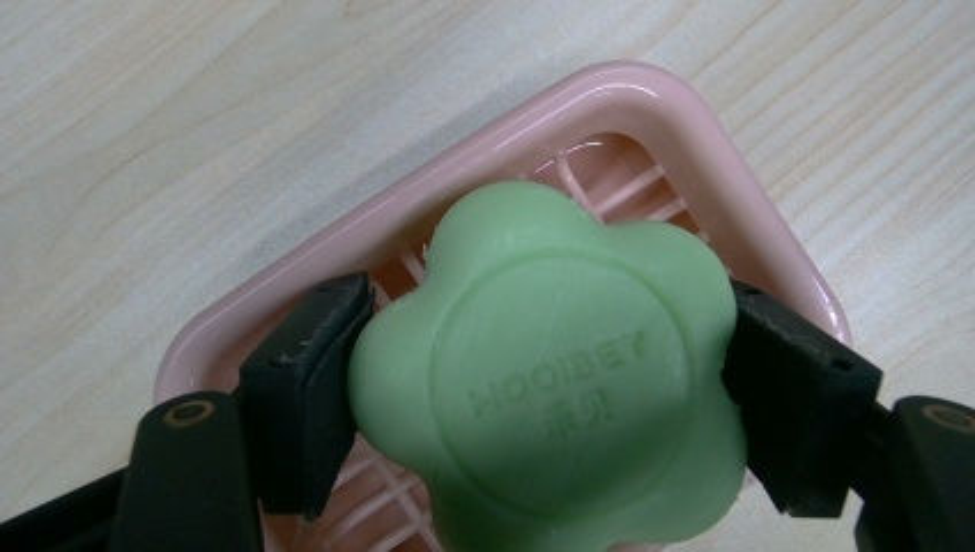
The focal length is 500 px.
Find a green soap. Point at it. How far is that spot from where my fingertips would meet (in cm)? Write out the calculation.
Where the fingertips would meet: pixel (530, 309), depth ~ 11.4 cm
Green soap: pixel (536, 392), depth ~ 7.1 cm
Ahead = object depth - fingertip depth = 7.1 - 11.4 = -4.3 cm
Right of the fingertips ~ -0.3 cm
Down from the fingertips ~ 0.9 cm
Distance = sqrt(ahead**2 + right**2 + down**2) = sqrt((-4.3)**2 + (-0.3)**2 + 0.9**2) = 4.4 cm
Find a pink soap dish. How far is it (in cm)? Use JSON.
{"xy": [617, 136], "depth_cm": 11.8}
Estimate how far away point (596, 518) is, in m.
0.073
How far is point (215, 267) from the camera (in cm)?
12.4
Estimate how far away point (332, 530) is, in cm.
12.0
